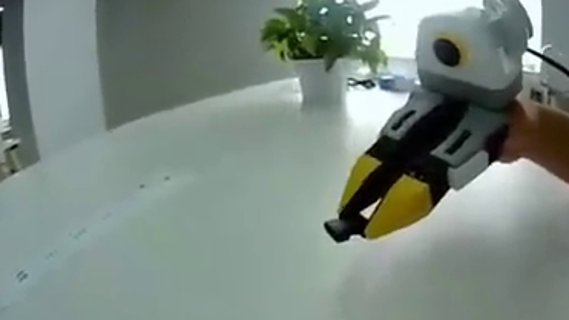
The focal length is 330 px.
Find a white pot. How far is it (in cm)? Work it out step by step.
Position in the image: (324, 88)
Opposite edges: (299, 82), (345, 82)
Size in pixels = 345 - 299 = 46 px
Real size ≈ 12.7 cm
Depth = focal length · real size / size in pixels = 330 · 12.7 / 46 = 91.1 cm
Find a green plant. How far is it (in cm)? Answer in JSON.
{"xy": [327, 26], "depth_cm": 76.7}
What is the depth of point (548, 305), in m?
0.18
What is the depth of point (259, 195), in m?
0.34
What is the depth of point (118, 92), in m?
2.40
